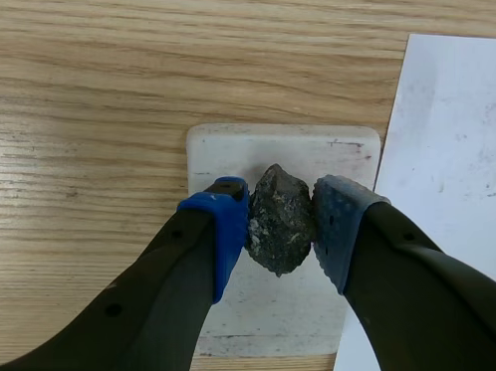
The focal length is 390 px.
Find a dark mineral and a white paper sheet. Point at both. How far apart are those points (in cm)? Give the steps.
Dark mineral: pixel (280, 207), depth ≈ 12.7 cm
White paper sheet: pixel (473, 154), depth ≈ 13.8 cm
Difference across the image ≈ 7.2 cm
Depth difference = 13.8 - 12.7 = 1.1 cm
Total distance = √(difference across the image² + depth difference²) = √(7.2² + 1.1²) = 7.3 cm
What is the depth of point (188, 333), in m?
0.102
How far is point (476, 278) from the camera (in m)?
0.082
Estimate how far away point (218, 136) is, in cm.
11.8
